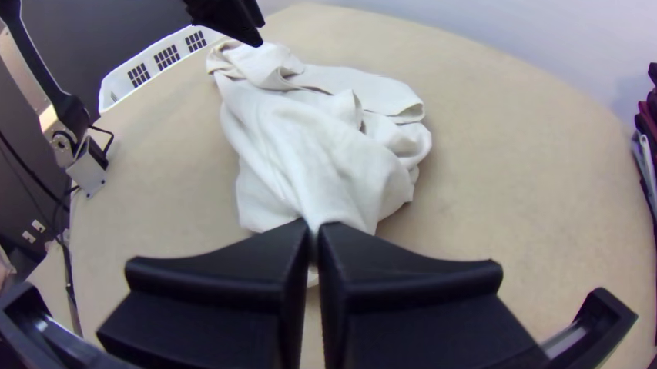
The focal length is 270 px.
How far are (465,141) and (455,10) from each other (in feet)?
1.217

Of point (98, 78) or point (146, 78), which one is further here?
point (98, 78)

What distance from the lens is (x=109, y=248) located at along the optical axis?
9.40 inches

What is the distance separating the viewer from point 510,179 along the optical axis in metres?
0.222

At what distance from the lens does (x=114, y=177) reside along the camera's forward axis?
1.038ft

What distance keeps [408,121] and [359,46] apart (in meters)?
0.253

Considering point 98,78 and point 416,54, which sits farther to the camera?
point 98,78

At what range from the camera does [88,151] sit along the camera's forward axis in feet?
0.921

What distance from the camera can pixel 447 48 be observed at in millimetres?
383

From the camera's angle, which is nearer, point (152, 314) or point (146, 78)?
point (152, 314)

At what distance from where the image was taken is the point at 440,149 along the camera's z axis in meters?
0.259

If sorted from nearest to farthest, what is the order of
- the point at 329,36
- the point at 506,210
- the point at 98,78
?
the point at 506,210, the point at 329,36, the point at 98,78

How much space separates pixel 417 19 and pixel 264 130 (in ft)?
1.786

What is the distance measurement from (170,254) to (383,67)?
37.8cm

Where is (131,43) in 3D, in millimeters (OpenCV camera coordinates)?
(-1061, -727, 971)

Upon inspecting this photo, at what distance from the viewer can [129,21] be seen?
88.7 centimetres

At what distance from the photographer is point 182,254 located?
228 mm

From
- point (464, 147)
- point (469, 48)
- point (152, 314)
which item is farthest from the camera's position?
point (469, 48)

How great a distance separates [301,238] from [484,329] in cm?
5.8

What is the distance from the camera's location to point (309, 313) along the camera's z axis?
7.14 inches

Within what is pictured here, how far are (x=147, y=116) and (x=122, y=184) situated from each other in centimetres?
17.3

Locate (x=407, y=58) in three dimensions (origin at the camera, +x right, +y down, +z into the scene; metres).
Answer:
(0.128, -0.197, 0.375)

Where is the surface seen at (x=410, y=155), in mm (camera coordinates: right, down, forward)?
(72, -24, 224)
